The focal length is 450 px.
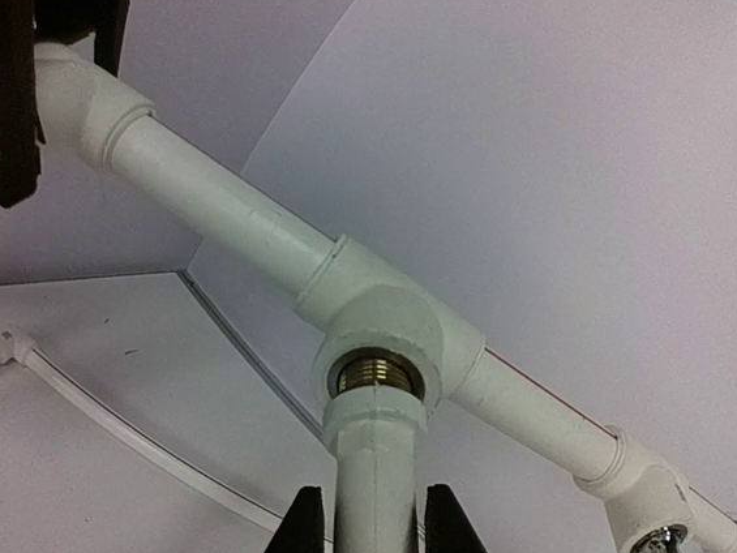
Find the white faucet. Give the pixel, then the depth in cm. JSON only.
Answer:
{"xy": [376, 464], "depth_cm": 9.2}

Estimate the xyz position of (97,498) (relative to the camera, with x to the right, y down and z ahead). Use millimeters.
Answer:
(-274, 223, 359)

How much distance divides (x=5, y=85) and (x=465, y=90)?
581 millimetres

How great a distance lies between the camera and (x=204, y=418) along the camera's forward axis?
55.3 cm

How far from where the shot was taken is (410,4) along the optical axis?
23.77 inches

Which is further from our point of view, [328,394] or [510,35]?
[510,35]

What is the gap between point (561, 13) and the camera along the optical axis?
0.513m

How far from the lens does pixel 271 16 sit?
1.858ft

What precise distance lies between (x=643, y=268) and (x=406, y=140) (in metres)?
0.368

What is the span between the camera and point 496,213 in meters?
0.574

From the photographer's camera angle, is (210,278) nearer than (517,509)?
No

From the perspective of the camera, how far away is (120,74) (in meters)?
0.457

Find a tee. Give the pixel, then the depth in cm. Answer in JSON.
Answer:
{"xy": [386, 308], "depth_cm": 13.4}

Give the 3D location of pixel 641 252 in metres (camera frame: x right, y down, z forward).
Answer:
(0.343, -0.030, 0.496)

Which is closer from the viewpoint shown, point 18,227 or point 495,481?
point 18,227

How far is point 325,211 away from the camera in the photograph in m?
0.679

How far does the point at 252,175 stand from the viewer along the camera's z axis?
739mm

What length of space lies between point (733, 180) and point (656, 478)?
19.08 inches

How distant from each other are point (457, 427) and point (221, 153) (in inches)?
22.02
